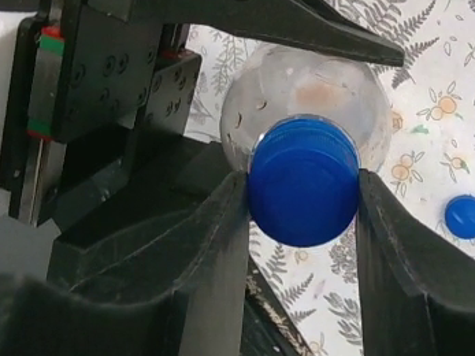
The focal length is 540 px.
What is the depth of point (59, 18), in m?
0.138
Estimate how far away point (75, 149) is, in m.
0.178
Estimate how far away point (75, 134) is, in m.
0.150
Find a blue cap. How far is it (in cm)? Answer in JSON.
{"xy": [304, 162], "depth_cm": 13.5}
